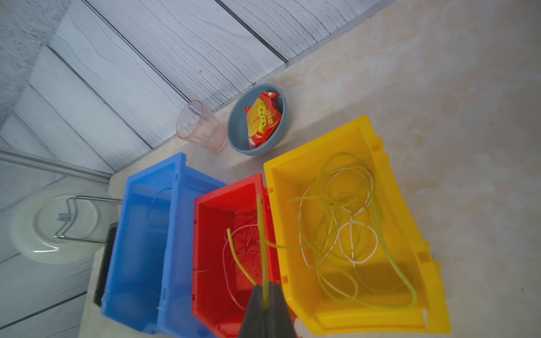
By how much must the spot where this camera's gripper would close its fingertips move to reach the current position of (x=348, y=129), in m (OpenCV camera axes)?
(0.080, -0.097, 0.093)

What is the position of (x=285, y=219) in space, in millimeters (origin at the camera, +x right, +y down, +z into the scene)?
(20, 41, 207)

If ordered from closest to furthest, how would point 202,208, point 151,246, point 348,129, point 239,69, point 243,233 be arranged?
point 348,129
point 202,208
point 243,233
point 151,246
point 239,69

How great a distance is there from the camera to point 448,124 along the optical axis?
0.21 meters

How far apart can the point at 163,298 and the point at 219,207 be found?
0.425ft

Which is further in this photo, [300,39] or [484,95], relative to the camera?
[300,39]

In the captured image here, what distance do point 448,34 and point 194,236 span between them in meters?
0.40

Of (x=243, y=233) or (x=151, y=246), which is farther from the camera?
(x=151, y=246)

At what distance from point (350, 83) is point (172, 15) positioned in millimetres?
292

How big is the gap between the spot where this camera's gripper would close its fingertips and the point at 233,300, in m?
0.22

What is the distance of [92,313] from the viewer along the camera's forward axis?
50.4 centimetres

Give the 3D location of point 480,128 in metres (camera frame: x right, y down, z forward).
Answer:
(0.221, -0.050, 0.196)

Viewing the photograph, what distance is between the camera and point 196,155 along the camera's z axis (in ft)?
1.45

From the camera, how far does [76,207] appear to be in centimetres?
42.2

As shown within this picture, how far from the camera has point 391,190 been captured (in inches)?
6.17

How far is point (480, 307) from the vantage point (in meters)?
0.17

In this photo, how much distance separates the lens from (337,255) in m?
0.23

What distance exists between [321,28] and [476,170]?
288 millimetres

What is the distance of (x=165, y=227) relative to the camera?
367mm

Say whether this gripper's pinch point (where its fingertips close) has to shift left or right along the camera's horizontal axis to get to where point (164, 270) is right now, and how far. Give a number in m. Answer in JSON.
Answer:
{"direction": "left", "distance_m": 0.121}

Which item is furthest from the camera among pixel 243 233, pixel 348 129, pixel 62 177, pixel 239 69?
pixel 62 177

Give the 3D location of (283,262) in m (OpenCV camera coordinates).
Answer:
(0.016, 0.075, 0.185)

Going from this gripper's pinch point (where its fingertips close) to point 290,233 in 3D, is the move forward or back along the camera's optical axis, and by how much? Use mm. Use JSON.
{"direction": "forward", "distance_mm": 112}

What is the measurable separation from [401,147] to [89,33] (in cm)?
49.5

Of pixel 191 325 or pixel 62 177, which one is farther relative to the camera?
pixel 62 177

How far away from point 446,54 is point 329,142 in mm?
188

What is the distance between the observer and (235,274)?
29.7cm
